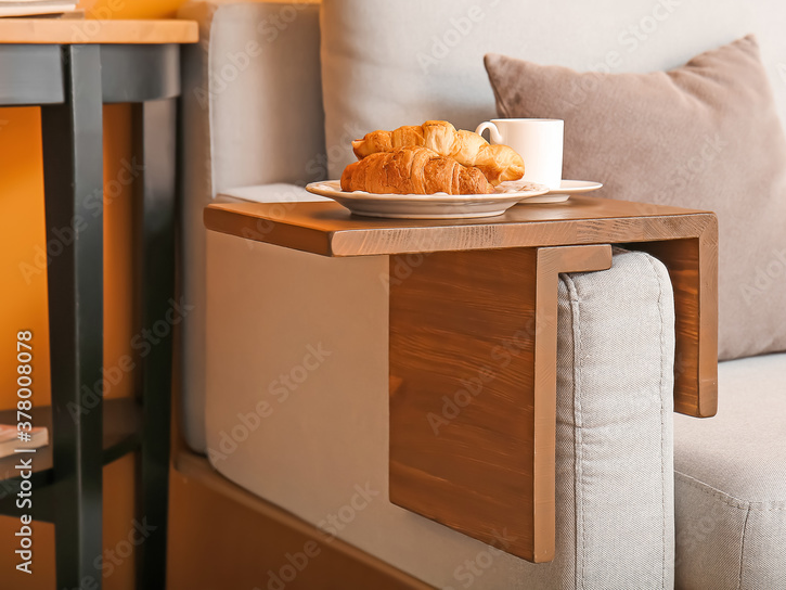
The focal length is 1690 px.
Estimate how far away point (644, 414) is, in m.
1.436
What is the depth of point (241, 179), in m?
1.879
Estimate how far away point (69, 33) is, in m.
1.617
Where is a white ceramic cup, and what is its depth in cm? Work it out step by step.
Pixel: (531, 144)
Opposite edges: (494, 118), (559, 165)
Size in the image = sqrt((559 - 494)^2 + (165 - 118)^2) = 80 px
Real size ≈ 7.3 cm
Distance from the camera = focal length * real size / size in the image = 1690 * 7.3 / 80 = 154.2 cm
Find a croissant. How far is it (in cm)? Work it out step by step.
Pixel: (449, 149)
Opposite edges: (356, 140), (523, 162)
Size in the image = sqrt((523 - 356)^2 + (162 - 140)^2) = 168 px
Real size ≈ 14.0 cm
Distance from the camera = focal length * real size / size in the image = 1690 * 14.0 / 168 = 140.8 cm
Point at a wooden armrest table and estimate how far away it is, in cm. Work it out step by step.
Pixel: (494, 341)
Opposite edges: (208, 228), (716, 341)
Size in the image = sqrt((716 - 208)^2 + (341 - 228)^2) = 520 px
Real size ≈ 43.7 cm
Distance from the camera = focal length * real size / size in the image = 1690 * 43.7 / 520 = 142.0 cm
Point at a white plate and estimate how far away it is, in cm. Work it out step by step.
Pixel: (428, 201)
Opposite edges: (309, 192), (548, 190)
Size in the image = sqrt((548 - 309)^2 + (192 - 190)^2) = 239 px
Real size ≈ 18.9 cm
Distance from the camera = focal length * real size / size in the image = 1690 * 18.9 / 239 = 133.6 cm
